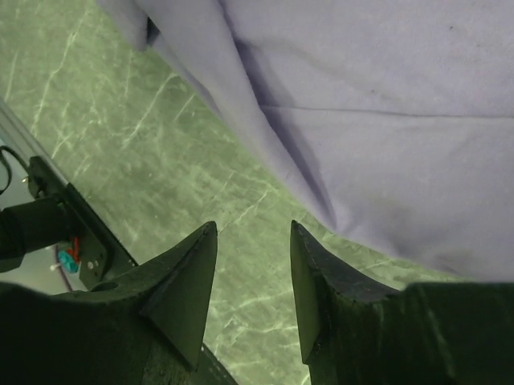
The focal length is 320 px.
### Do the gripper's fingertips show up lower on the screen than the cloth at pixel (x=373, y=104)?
Yes

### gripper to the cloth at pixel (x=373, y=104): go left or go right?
Right

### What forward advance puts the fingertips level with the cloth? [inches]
2.9 inches

